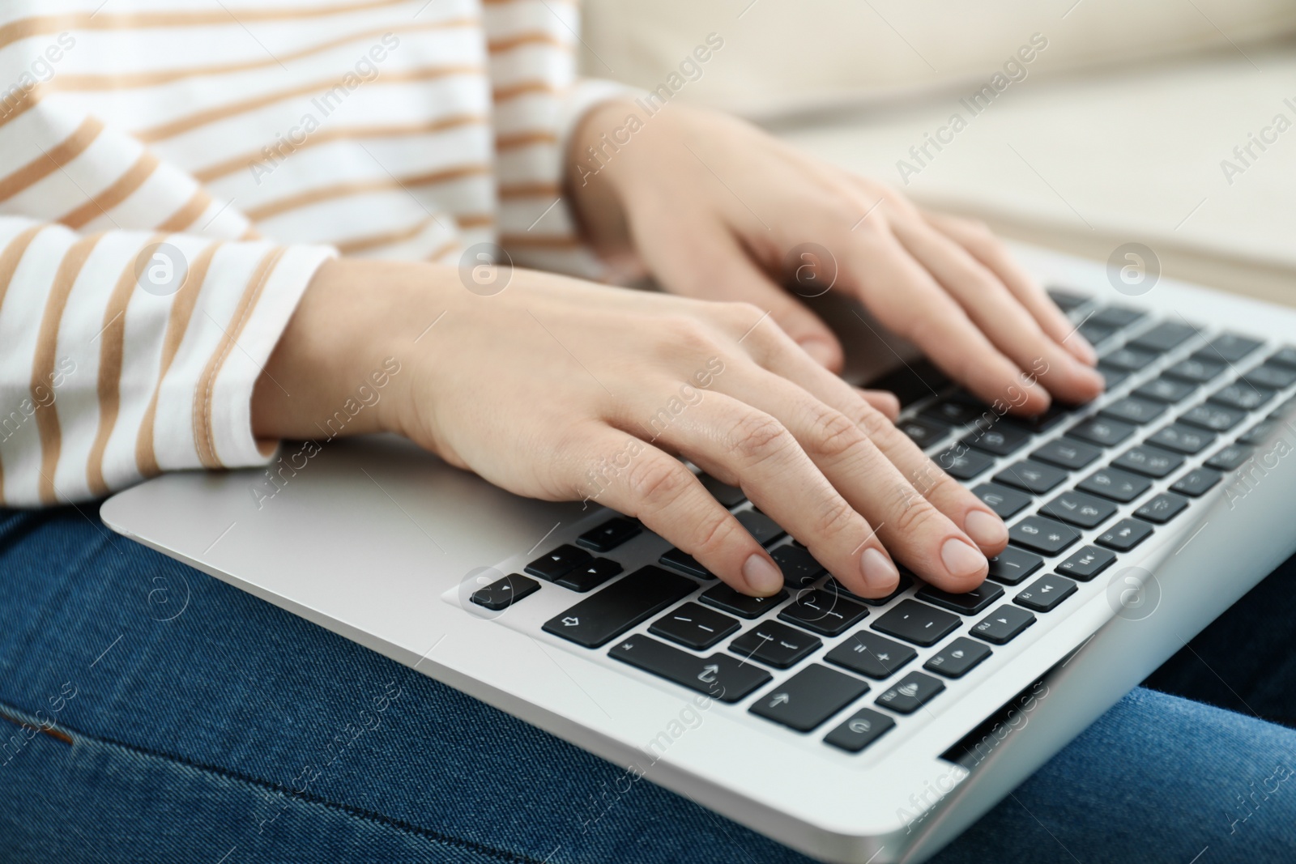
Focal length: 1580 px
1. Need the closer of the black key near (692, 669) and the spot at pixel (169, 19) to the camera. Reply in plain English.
Comparing the black key near (692, 669) and the spot at pixel (169, 19), the smaller distance from the camera belongs to the black key near (692, 669).
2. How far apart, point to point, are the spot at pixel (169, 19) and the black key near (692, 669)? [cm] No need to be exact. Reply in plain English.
From the spot at pixel (169, 19) to the black key near (692, 669) it is 28 cm.
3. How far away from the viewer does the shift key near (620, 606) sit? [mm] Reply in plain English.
Seen from the camera, the shift key near (620, 606) lies at a depth of 344 mm.
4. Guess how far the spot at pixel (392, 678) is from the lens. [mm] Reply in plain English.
Looking through the camera, the spot at pixel (392, 678) is about 369 mm away.
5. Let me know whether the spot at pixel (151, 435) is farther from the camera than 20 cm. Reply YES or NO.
YES
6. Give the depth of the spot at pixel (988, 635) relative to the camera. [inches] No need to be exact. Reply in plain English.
The estimated depth of the spot at pixel (988, 635) from the camera is 13 in.
